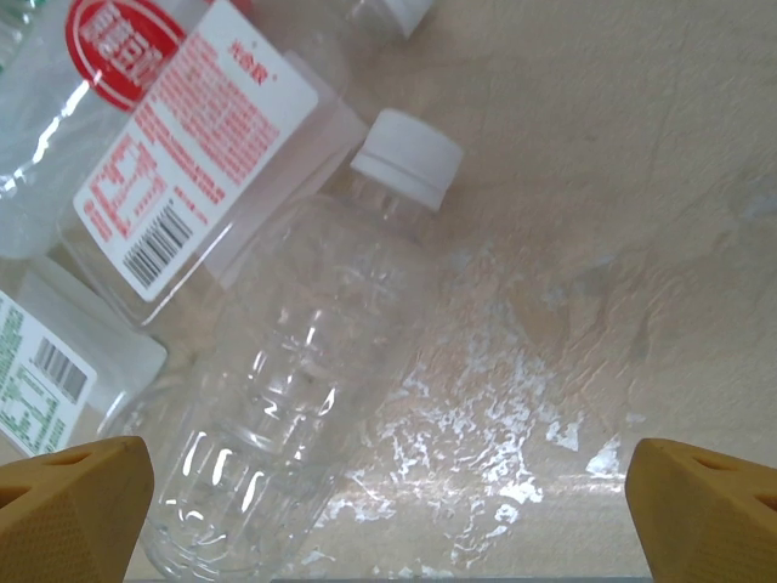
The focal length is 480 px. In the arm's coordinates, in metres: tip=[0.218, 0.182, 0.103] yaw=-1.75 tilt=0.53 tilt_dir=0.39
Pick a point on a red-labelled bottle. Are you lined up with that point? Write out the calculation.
Red-labelled bottle: pixel (183, 159)
Spot straight below the gripper: (463, 372)
Offset right in the picture ~ -0.084 m
Offset up in the picture ~ 0.075 m
Picture right, in the arm's axes = (cos(yaw), sin(yaw)) = (cos(-1.75), sin(-1.75)) = (-0.178, -0.984)
Picture up, in the arm's axes = (-sin(yaw), cos(yaw)) = (0.984, -0.178)
Move = offset right * picture right + offset up * picture up = -0.084 * (-0.178, -0.984) + 0.075 * (0.984, -0.178) = (0.089, 0.069) m
Target = tip + move = (0.218, 0.182) + (0.089, 0.069) = (0.307, 0.251) m
Distance to move = sqrt(0.089**2 + 0.069**2) = 0.113 m
Lined up (within 0.02 m)? 0.113 >= 0.02, so no
